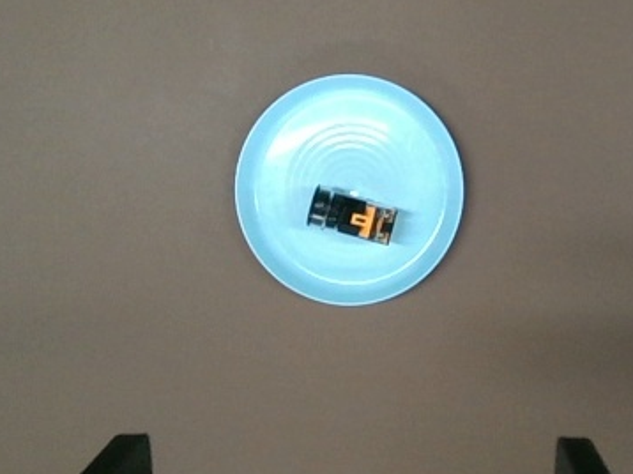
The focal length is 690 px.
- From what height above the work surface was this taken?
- 563 mm
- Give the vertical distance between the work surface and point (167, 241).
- 0 mm
